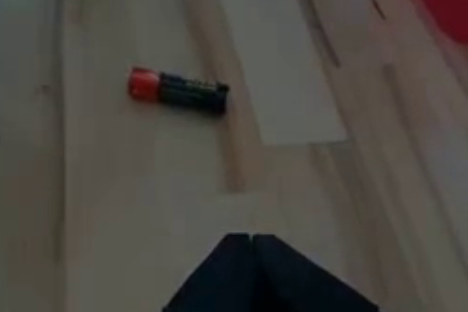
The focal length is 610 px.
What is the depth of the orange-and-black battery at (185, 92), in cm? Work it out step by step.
Real size ≈ 4.8 cm
Endpoints: (129, 82), (226, 100)
Size in pixels = √((226 - 129)² + (100 - 82)²) = 99 px
Distance = focal length · real size / size in pixels = 610 · 4.8 / 99 = 29.6 cm
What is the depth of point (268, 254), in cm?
9.5
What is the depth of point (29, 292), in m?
0.237
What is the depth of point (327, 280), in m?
0.085
